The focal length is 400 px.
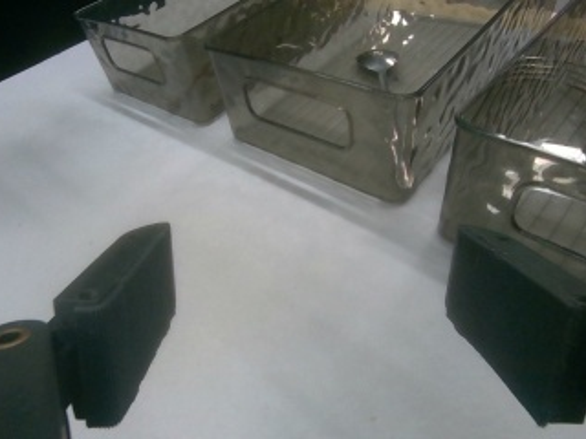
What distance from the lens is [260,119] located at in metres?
0.276

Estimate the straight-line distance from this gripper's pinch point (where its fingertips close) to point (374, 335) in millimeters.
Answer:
103

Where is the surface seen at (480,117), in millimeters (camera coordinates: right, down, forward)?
(92, -50, 199)

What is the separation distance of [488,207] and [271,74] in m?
0.140

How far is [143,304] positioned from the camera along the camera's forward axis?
77mm

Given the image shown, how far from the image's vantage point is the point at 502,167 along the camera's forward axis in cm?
17.1

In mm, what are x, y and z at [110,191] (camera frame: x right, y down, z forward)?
(-138, -22, 295)

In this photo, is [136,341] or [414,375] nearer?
[136,341]

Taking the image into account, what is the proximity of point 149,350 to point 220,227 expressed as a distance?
0.178 meters

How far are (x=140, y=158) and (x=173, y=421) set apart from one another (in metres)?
0.213

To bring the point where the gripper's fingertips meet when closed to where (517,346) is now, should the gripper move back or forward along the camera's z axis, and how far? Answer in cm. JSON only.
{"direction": "back", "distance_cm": 3.4}

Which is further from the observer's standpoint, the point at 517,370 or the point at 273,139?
the point at 273,139

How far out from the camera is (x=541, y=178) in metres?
0.161

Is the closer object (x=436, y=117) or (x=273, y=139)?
(x=436, y=117)

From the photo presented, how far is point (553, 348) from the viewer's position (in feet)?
0.230

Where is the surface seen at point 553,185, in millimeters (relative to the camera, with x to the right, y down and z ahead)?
(101, -13, 159)

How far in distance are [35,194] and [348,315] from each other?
0.858ft

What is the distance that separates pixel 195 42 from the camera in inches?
11.46

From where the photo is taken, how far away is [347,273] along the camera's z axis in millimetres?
221

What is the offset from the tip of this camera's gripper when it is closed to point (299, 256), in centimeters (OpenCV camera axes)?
(0.0, 1.5, 12.0)

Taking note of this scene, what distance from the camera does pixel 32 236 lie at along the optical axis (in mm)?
272

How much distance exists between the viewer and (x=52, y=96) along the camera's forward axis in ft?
1.366

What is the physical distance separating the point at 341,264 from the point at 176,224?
0.113m

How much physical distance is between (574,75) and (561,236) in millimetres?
168

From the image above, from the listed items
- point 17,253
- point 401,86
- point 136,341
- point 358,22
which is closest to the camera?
point 136,341

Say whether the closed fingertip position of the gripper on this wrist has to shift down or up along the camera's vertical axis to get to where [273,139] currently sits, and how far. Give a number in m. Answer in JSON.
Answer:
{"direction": "up", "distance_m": 0.063}

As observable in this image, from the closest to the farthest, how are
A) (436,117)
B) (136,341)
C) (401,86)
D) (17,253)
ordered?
1. (136,341)
2. (436,117)
3. (17,253)
4. (401,86)
